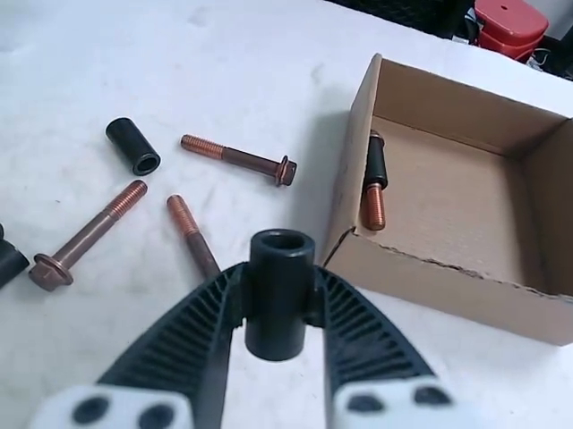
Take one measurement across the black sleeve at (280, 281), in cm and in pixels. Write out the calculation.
True span ≈ 4.3 cm
Edge pixels: (275, 228), (288, 359)
Span in the image = √((288 − 275)² + (359 − 228)²) = 132 px
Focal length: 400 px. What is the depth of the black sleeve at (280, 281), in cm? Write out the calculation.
Distance = focal length × true span / span in the image = 400 × 4.3 / 132 = 13.0 cm
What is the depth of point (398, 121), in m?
0.315
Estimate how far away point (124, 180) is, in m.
0.238
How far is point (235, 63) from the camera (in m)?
0.322
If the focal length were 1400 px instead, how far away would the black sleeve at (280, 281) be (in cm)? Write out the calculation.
Distance = focal length × true span / span in the image = 1400 × 4.3 / 132 = 45.6 cm
